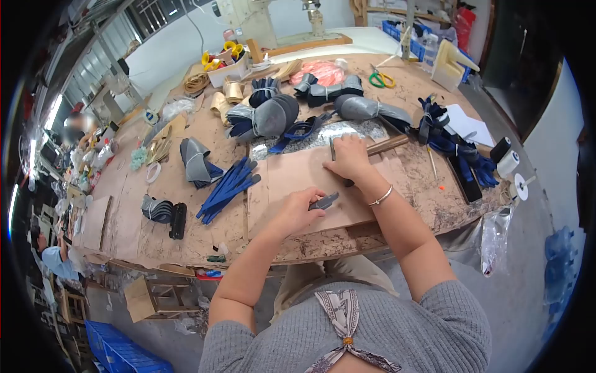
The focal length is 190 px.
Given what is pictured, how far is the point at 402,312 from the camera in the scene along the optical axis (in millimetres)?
192

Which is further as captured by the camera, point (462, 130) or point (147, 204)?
point (147, 204)

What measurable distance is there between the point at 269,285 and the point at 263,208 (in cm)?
85.3

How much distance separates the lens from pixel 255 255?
326mm

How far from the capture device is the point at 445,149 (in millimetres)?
425

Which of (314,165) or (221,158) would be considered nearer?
(314,165)

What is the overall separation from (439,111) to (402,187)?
34.8 cm

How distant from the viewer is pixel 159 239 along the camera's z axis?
18.19 inches

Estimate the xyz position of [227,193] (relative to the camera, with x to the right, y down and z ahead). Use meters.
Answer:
(-0.189, 0.024, 0.476)

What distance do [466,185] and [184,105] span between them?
110.4cm

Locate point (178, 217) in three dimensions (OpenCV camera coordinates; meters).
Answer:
(-0.357, 0.099, 0.479)

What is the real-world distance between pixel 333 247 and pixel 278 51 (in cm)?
91.5

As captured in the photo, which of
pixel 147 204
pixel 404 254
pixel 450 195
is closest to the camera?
pixel 404 254

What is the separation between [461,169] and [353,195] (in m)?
0.340

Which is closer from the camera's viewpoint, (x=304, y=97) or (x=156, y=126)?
(x=304, y=97)

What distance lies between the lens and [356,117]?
1.647 feet

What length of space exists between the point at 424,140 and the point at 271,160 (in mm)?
436

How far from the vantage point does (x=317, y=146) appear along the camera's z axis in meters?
0.493

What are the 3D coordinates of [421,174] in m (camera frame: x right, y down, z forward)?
(0.322, -0.027, 0.434)

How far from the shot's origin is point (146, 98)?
3.036ft

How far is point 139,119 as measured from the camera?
814 millimetres

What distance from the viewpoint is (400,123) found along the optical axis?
0.464m

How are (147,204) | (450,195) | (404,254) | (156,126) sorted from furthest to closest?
(156,126) > (147,204) > (450,195) > (404,254)
